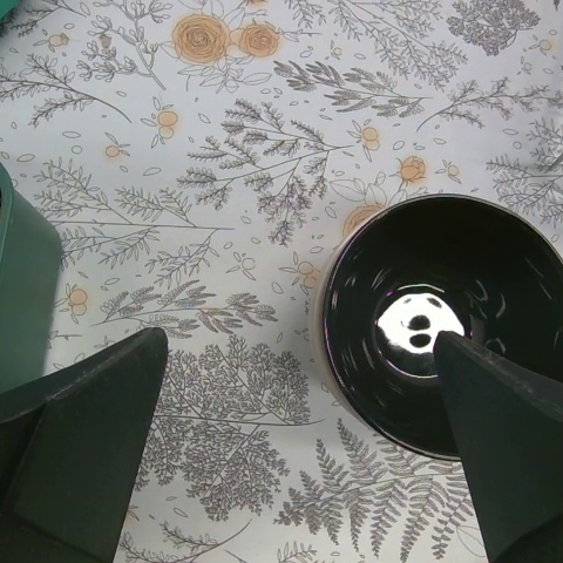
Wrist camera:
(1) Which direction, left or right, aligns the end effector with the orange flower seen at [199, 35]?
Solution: left
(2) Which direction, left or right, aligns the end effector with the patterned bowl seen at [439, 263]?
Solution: right
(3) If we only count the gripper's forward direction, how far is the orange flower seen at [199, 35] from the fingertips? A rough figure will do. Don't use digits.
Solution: ten inches
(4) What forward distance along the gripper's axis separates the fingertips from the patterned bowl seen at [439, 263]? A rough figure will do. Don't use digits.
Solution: three inches
